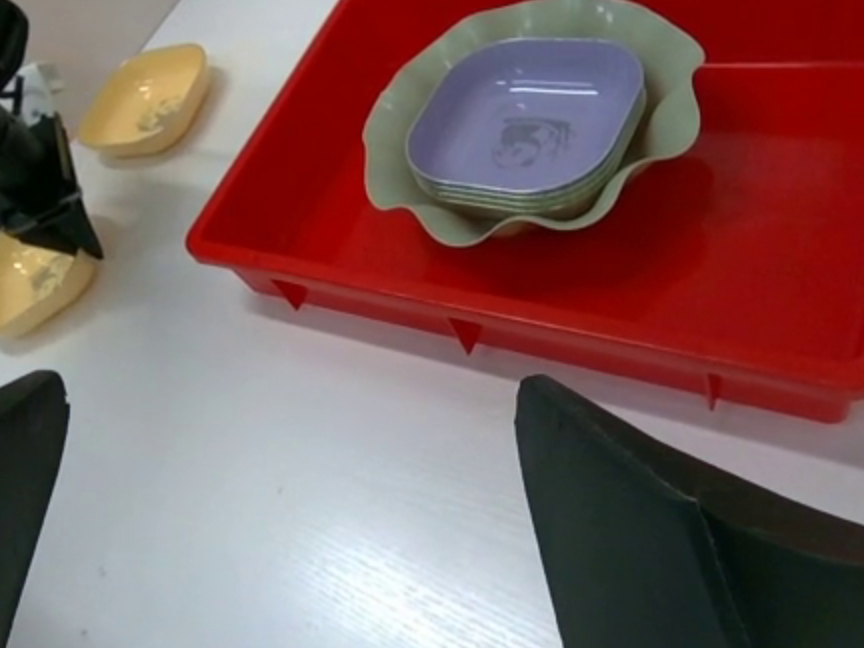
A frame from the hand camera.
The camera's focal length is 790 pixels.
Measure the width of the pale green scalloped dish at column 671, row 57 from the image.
0.214m

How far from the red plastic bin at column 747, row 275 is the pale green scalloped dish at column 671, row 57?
0.148m

